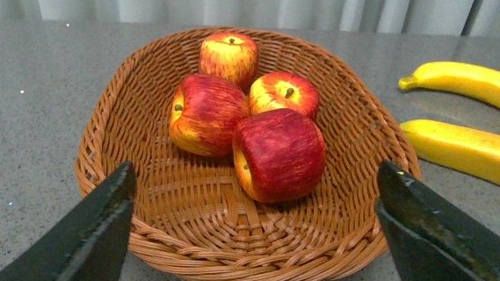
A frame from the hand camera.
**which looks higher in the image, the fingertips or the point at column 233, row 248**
the fingertips

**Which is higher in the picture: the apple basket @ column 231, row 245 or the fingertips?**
the fingertips

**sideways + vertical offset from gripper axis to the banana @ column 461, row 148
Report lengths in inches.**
8.5 inches to the right and 5.3 inches down

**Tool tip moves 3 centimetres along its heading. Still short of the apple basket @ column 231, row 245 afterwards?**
yes

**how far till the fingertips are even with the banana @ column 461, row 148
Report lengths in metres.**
0.173 metres

